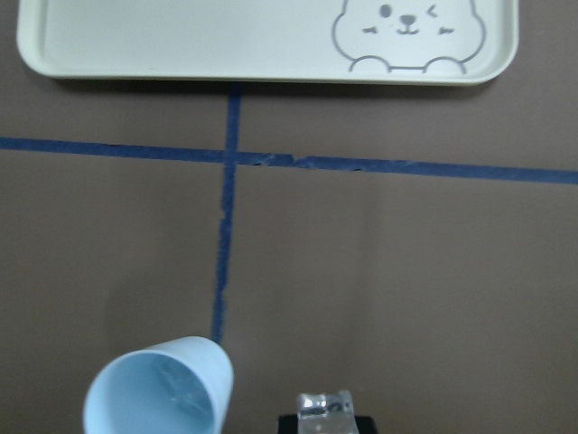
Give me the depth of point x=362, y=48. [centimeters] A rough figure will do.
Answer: Around 32cm.
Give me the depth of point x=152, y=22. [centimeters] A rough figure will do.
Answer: Around 33cm.
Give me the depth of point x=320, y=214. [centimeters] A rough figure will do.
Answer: Around 31cm.
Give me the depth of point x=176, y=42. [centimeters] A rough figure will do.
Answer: Around 33cm.
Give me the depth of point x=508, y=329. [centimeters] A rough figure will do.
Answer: Around 30cm.
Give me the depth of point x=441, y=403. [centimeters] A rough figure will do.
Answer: Around 30cm.
